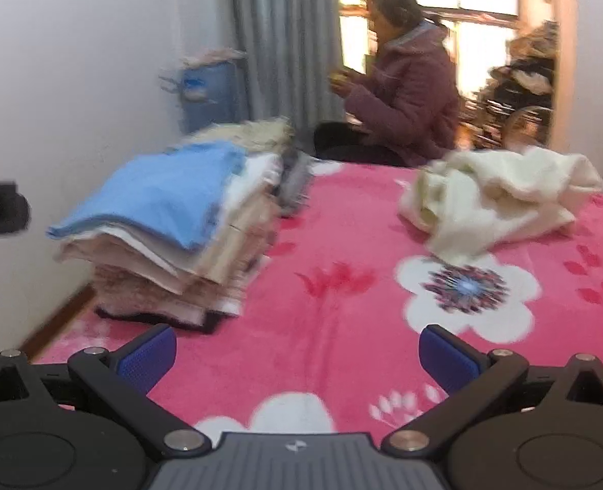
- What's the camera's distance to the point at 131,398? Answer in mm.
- Depth: 69 mm.
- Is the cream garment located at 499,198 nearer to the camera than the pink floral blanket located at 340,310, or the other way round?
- I'd say the pink floral blanket.
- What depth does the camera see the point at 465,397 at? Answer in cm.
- About 7.1 cm from the camera.
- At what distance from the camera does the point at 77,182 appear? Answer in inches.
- Approximately 48.4 in.
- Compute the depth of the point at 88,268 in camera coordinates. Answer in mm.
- About 1308 mm.
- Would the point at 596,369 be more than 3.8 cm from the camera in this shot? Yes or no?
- yes
